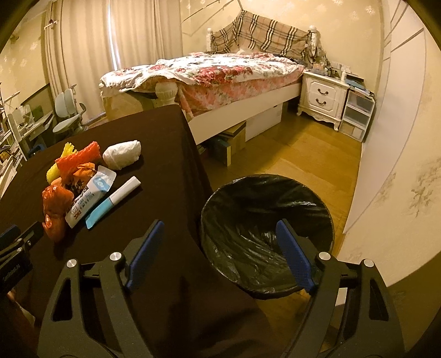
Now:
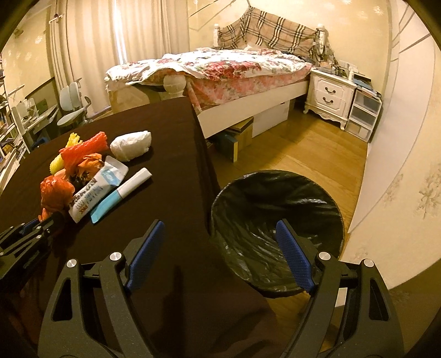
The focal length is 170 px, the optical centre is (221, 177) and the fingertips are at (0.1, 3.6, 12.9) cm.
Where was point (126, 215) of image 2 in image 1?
[117, 220]
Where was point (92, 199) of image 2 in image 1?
[84, 205]
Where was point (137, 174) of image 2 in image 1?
[127, 182]
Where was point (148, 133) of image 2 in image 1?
[137, 142]
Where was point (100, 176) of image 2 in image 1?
[92, 183]
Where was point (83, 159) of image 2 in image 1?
[77, 169]
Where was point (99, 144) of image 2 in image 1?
[92, 153]
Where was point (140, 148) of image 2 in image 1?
[130, 157]
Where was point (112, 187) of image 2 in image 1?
[104, 194]
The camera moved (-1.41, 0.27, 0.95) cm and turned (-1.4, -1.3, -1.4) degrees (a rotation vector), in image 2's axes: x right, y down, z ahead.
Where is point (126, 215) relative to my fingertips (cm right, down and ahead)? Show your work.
In image 1: (117, 220)
Lens distortion: too large to triangulate
Depth ≈ 15.9 cm
Right of the camera ≈ -10.1 cm
Down from the camera ≈ 4.0 cm
From the fingertips = (right, down, depth) - fingertips = (-10.1, 4.0, 15.9) - (0.1, 3.6, 12.9) = (-10.2, 0.4, 3.0) cm
Is that point where the fingertips would close? no
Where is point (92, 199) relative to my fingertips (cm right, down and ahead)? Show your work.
In image 1: (84, 205)
Lens distortion: too large to triangulate
Depth ≈ 15.6 cm
Right of the camera ≈ -15.1 cm
Down from the camera ≈ 2.6 cm
From the fingertips = (right, down, depth) - fingertips = (-15.1, 2.6, 15.6) - (0.1, 3.6, 12.9) = (-15.2, -1.0, 2.7) cm
Is that point where the fingertips would close? no
